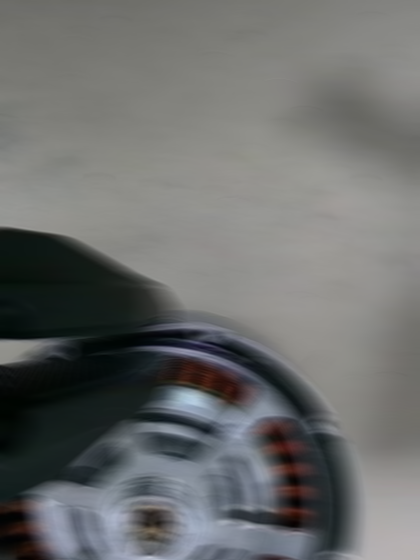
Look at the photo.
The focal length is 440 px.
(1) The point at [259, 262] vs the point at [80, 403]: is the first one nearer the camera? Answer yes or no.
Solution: no
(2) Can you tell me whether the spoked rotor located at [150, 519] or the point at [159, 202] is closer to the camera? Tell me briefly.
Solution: The spoked rotor located at [150, 519], I think.
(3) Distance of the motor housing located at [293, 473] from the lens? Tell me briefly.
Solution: It's about 10.0 cm away.
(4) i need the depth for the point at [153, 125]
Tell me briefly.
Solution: About 11.7 cm from the camera.
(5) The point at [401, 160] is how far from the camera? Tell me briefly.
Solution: Roughly 11.8 cm.
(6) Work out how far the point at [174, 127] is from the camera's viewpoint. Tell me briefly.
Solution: Depth: 11.7 cm.
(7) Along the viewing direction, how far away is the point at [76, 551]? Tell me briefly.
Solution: Somewhere near 10.0 cm.
